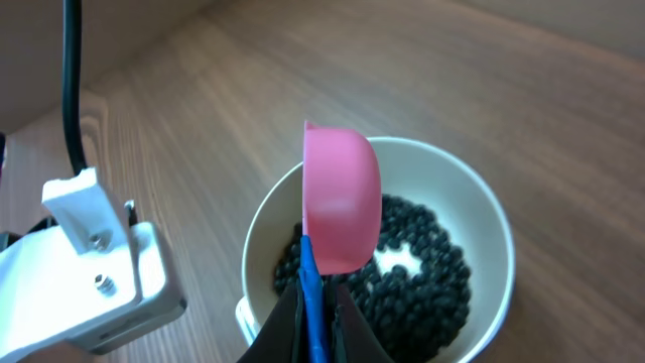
How far is point (426, 145) from where the picture was taken? [m]
=> 0.231
Give the depth of point (635, 98) relative to the camera. [m]
=> 0.312
Is point (269, 245) further away from the camera than point (434, 33)?
=> No.
please estimate depth for point (220, 90)
[m]
=> 0.545
Depth reading at point (265, 301)? [m]
=> 0.223
Estimate the distance between the camera and point (426, 46). [m]
=> 0.445
